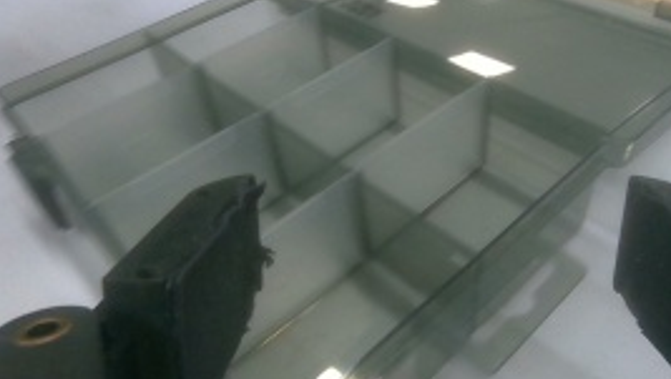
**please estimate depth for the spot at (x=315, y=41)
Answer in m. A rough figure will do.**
~0.25 m

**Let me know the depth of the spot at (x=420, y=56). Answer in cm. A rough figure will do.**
~21 cm

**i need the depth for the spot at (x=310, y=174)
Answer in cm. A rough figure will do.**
~19 cm

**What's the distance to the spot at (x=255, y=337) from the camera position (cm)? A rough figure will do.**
~17 cm

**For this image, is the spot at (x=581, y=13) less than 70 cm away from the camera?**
yes

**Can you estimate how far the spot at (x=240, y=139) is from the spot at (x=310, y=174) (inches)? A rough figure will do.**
~1 in

